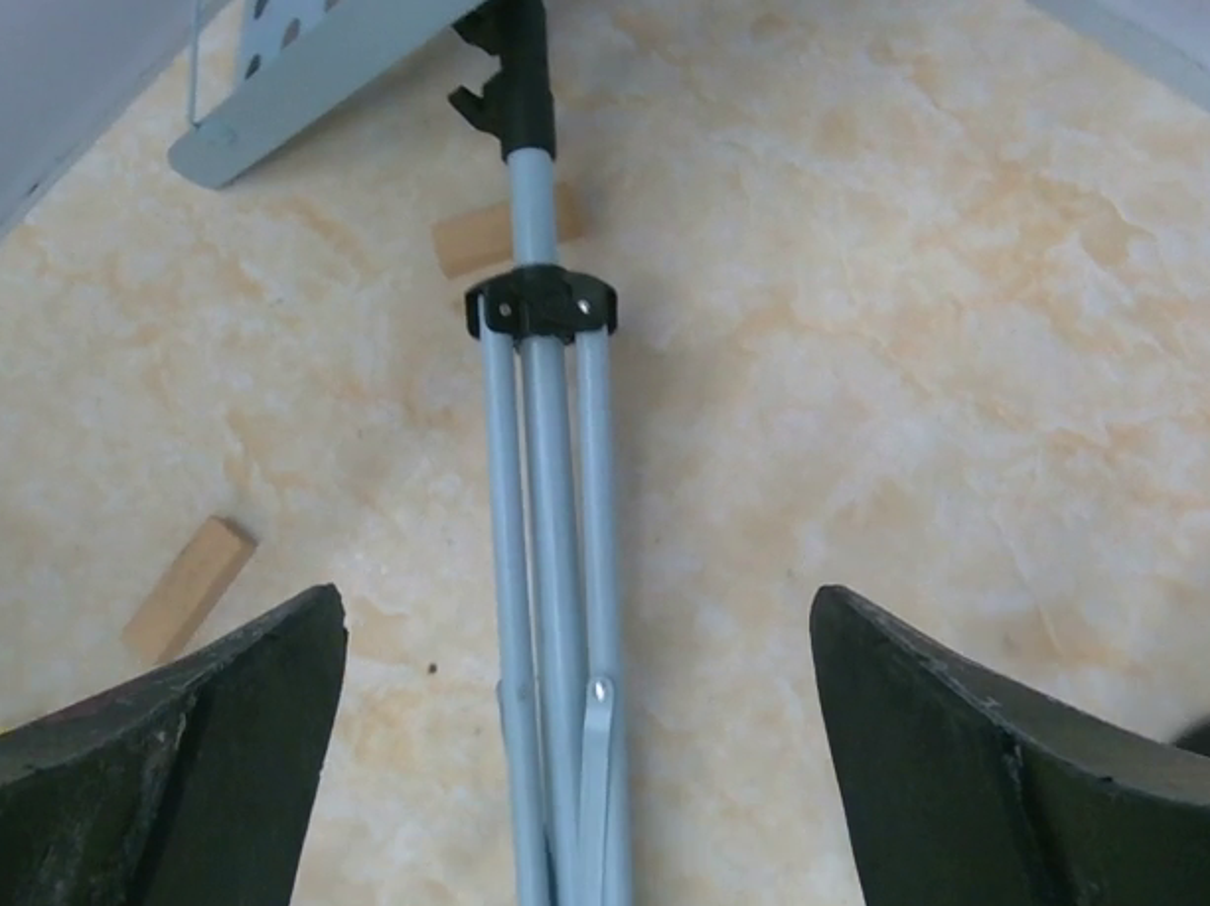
Question: Trimming the image from the bottom edge upward, which of the black collar at pixel (545, 306) or the folded legs at pixel (555, 535) stays visible longer?
Answer: the black collar

Question: Which is safer from a crop that removes the bottom part of the photo, the black collar at pixel (545, 306) or the folded legs at pixel (555, 535)?
Answer: the black collar

